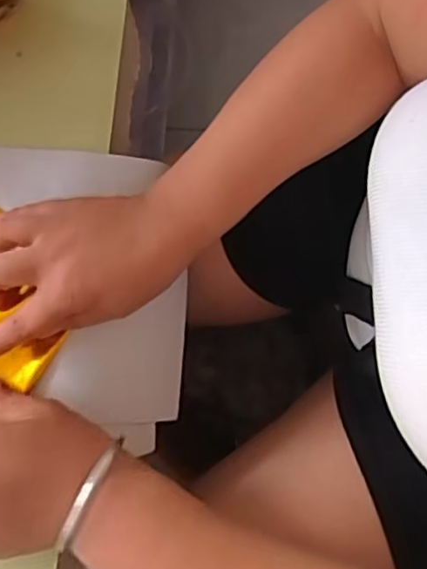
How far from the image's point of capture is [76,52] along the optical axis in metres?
0.488

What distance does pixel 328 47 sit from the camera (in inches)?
14.87

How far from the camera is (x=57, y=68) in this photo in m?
0.493

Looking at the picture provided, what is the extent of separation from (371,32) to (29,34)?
28.3cm

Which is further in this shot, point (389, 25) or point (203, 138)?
point (203, 138)

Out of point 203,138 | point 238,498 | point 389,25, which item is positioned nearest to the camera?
point 389,25

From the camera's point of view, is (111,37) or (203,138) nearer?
(203,138)

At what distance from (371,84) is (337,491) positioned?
28.8 centimetres

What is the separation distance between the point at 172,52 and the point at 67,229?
1.739 ft

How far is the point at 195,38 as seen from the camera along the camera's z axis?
1.205 meters

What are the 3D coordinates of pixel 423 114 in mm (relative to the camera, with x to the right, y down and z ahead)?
(119, -95, 318)

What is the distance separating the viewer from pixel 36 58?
488mm

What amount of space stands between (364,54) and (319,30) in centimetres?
3.5

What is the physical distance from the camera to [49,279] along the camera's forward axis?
0.411 metres

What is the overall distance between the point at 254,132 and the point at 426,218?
14.0cm

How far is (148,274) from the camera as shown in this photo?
422mm

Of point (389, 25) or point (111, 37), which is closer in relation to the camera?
point (389, 25)

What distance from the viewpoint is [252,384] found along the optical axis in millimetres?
762

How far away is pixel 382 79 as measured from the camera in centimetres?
38.2

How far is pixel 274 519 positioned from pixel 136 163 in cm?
27.2

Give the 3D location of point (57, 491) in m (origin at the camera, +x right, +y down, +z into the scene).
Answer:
(-0.085, 0.109, 0.394)

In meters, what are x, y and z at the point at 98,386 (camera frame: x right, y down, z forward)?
(-0.076, 0.063, 0.462)

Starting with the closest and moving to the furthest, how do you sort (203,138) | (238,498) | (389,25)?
(389,25) < (203,138) < (238,498)
